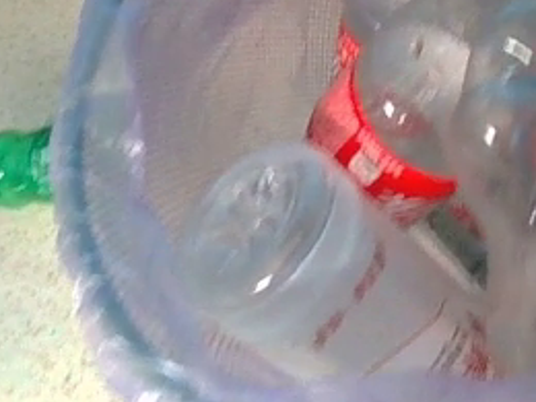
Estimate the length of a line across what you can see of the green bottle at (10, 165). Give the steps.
Physical span: about 5.9 cm
Edges: (7, 130), (15, 206)
Span in pixels = sqrt((15 - 7)^2 + (206 - 130)^2) = 76 px
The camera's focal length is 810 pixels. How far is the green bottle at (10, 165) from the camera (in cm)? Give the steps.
Depth = focal length * physical span / span in pixels = 810 * 5.9 / 76 = 62.9 cm
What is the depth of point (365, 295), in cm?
25.9
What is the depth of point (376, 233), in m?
0.265
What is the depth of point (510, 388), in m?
0.190
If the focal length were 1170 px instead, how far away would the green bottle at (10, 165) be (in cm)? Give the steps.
Depth = focal length * physical span / span in pixels = 1170 * 5.9 / 76 = 90.8 cm
